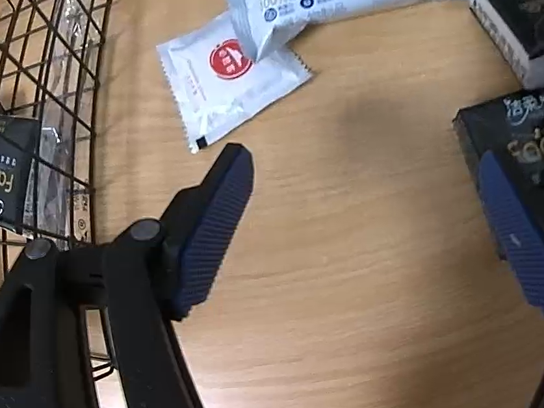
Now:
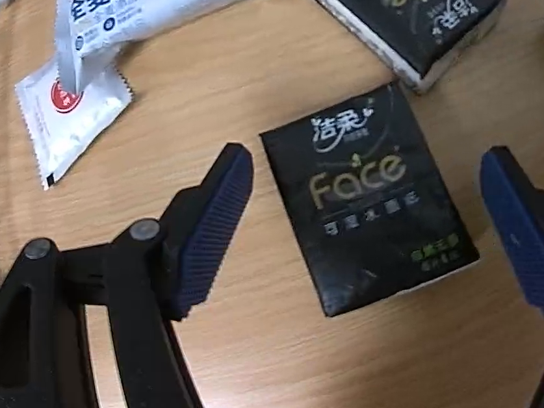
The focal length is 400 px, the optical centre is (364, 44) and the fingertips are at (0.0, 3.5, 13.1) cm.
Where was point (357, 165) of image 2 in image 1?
[538, 137]
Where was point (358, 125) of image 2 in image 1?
[537, 107]
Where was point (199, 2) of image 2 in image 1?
out of view
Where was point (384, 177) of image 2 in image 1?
out of view
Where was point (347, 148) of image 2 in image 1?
[531, 123]
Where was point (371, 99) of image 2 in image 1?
[541, 90]
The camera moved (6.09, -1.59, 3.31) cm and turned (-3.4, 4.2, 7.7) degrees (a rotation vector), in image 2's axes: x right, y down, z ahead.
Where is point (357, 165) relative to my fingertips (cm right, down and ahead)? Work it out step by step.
Same point in image 1: (538, 137)
Lens distortion: too large to triangulate
Estimated depth ≈ 11.3 cm
Right of the camera = (x - centre x) × depth / focal length = (357 - 364) × 11.3 / 400 = -0.2 cm
Down from the camera = (y - centre y) × depth / focal length = (165 - 44) × 11.3 / 400 = 3.4 cm
Offset = (right, down, depth) - fingertips = (-0.2, 3.4, 11.3) - (0.0, 3.5, 13.1) = (-0.2, -0.1, -1.8) cm
If I closed now, would that point be between the fingertips? yes
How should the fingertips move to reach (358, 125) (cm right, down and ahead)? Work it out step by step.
Same point in image 1: (537, 107)
Lens distortion: too large to triangulate
Estimated depth ≈ 11.8 cm
Right of the camera = (x - centre x) × depth / focal length = (358 - 364) × 11.8 / 400 = -0.2 cm
Down from the camera = (y - centre y) × depth / focal length = (125 - 44) × 11.8 / 400 = 2.4 cm
Offset = (right, down, depth) - fingertips = (-0.2, 2.4, 11.8) - (0.0, 3.5, 13.1) = (-0.2, -1.1, -1.3) cm
If I closed now, would that point be between the fingertips? maybe
